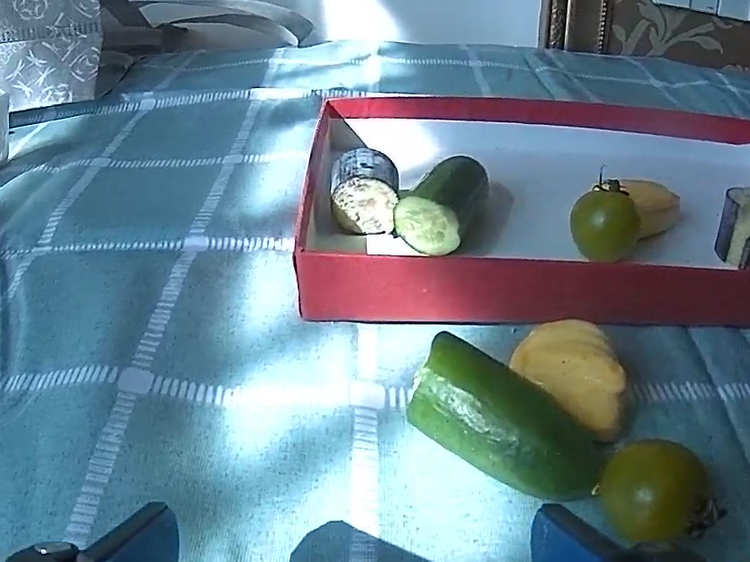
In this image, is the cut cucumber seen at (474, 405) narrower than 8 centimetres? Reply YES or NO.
YES
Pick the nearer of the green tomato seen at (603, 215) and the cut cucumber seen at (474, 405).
That would be the cut cucumber.
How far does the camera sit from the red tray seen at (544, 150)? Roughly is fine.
Around 40 centimetres.
